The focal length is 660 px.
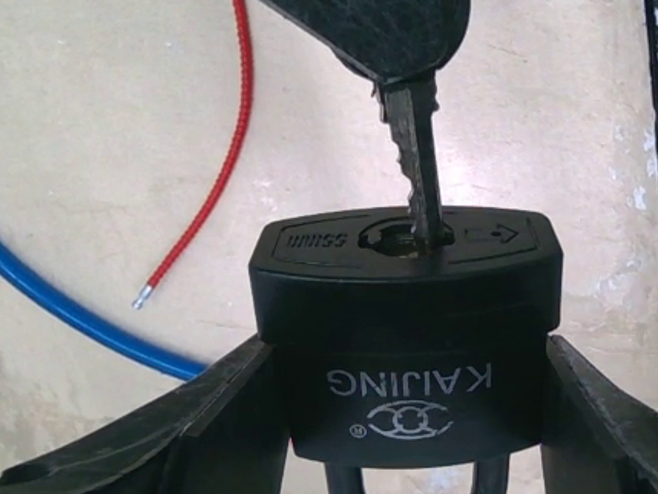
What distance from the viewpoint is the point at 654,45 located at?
0.297 metres

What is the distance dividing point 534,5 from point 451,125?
0.072 metres

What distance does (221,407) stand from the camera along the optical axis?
0.101 m

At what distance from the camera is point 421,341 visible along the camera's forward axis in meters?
0.116

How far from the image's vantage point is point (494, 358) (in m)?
0.118

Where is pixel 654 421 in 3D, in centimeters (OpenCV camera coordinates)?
(4.5, 2.5, 8.6)

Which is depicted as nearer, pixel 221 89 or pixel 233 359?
pixel 233 359

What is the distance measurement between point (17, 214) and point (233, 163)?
0.134 meters

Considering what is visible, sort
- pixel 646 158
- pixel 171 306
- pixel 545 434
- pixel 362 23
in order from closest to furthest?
pixel 362 23 → pixel 545 434 → pixel 646 158 → pixel 171 306

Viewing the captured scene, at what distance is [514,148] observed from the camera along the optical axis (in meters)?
0.332

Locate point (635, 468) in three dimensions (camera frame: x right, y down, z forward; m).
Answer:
(0.035, 0.025, 0.070)

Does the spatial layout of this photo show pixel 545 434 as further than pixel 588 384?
Yes

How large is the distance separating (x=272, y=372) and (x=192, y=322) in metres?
0.295

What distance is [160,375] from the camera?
0.431 meters

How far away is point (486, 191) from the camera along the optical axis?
1.126 ft

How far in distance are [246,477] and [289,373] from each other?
0.022 meters

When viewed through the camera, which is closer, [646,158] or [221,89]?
[646,158]

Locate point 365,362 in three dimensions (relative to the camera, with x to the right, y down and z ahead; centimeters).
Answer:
(0.7, 2.1, 12.0)

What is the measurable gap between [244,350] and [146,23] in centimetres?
27.2

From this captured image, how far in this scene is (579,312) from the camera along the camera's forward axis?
0.355m

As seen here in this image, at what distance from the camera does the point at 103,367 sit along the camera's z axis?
0.438 m

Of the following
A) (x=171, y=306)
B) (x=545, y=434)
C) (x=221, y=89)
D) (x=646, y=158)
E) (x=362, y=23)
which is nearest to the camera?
(x=362, y=23)
